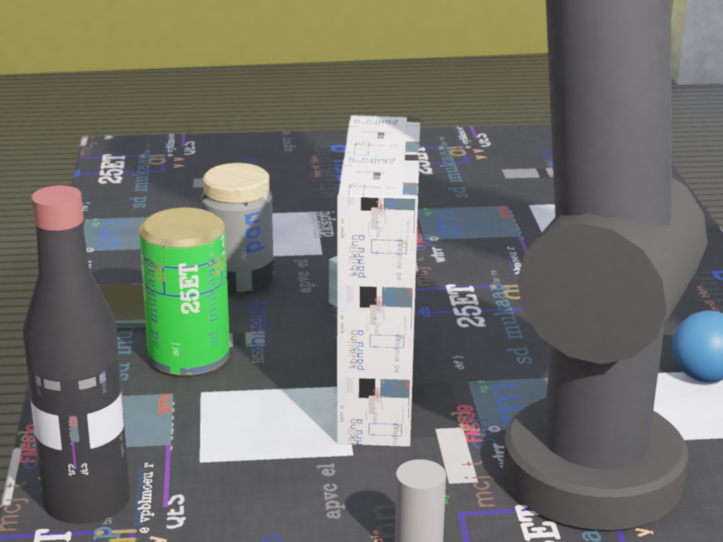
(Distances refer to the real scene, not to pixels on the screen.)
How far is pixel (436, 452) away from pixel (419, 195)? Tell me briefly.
Approximately 45.9 cm.
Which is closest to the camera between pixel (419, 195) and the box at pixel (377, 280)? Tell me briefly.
The box at pixel (377, 280), I think.
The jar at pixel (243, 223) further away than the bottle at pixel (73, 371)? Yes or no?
Yes.
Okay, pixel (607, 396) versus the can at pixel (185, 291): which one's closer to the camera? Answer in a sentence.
Pixel (607, 396) is the nearer one.
